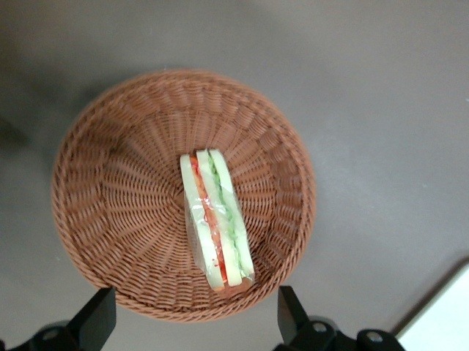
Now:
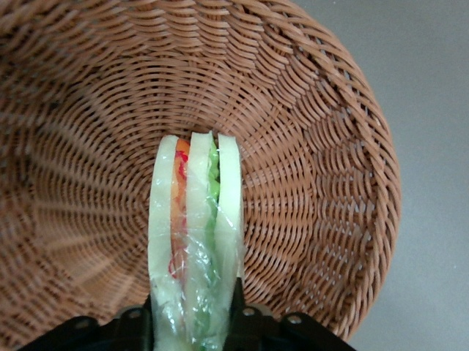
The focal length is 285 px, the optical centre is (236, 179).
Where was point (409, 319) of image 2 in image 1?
[350, 246]
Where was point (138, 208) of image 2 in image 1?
[169, 202]
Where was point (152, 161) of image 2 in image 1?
[173, 173]
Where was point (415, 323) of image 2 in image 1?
[355, 248]
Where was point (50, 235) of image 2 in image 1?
[118, 226]
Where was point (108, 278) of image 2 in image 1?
[158, 247]
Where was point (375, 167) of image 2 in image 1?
[294, 156]
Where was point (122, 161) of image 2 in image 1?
[155, 176]
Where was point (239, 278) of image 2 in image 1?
moved
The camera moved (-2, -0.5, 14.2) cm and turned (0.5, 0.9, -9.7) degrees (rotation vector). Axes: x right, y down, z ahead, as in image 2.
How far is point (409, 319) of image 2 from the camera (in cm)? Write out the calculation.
Match in image 1: (350, 246)
Lens distortion: small
With the camera's turn undone = (350, 246) rotated by (-0.5, -0.9, 9.7) degrees = (332, 266)
Parallax in x = 332 − 409 = -77 px
Pixels from centre = 332 − 236 = 96 px
Depth = (focal length × move right − pixels from centre × move ahead) ÷ parallax = (285 × (-2) − 96 × 14.2) ÷ (-77) = (-570 − 1363.2) ÷ (-77) = -1933.2 ÷ (-77) = 25.1 cm
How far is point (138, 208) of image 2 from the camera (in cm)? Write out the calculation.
Match in image 1: (169, 202)
Lens distortion: small
With the camera's turn undone = (169, 202) rotated by (-0.5, -0.9, 9.7) degrees = (161, 193)
Parallax in x = 161 − 138 = 23 px
Pixels from centre = 161 − 236 = -75 px
Depth = (focal length × move right − pixels from centre × move ahead) ÷ parallax = (285 × (-2) − (-75) × 14.2) ÷ 23 = (-570 − (-1065)) ÷ 23 = 495 ÷ 23 = 21.5 cm
